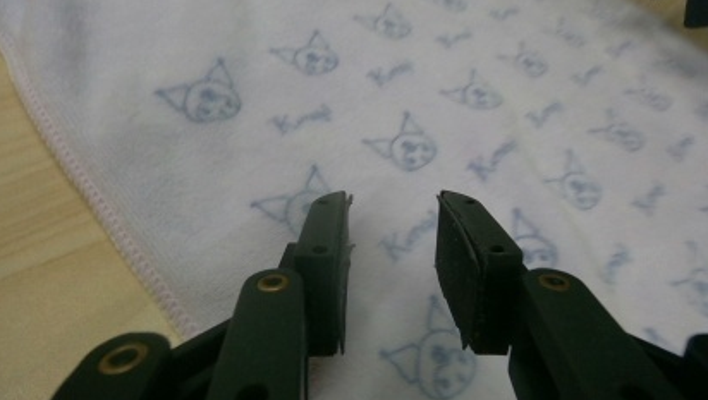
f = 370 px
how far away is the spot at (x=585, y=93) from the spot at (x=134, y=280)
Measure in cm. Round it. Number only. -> 25
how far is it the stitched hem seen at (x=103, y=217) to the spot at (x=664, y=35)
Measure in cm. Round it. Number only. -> 38
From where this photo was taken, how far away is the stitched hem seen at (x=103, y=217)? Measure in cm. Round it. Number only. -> 11
